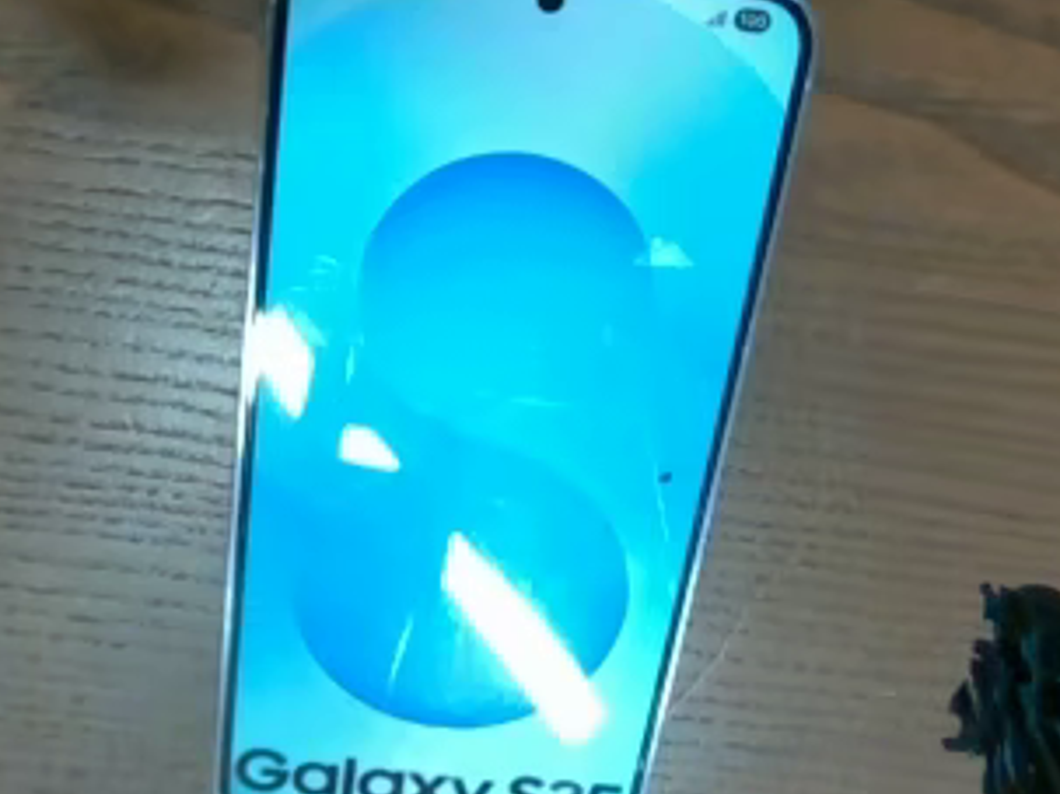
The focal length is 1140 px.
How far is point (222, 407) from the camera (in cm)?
17.1
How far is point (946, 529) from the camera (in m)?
0.181
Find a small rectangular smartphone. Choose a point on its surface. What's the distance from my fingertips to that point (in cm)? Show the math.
Where the fingertips would meet: at (416, 652), depth ≈ 9.5 cm
Small rectangular smartphone: at (533, 103), depth ≈ 14.7 cm
Ahead = object depth - fingertip depth = 14.7 - 9.5 = 5.2 cm
Right of the fingertips ≈ 1.5 cm
Down from the fingertips ≈ -5.3 cm
Straight-line distance = sqrt(ahead^2 + right^2 + down^2) = sqrt(5.2^2 + 1.5^2 + (-5.3)^2) = 7.6 cm
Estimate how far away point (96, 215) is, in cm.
16.0
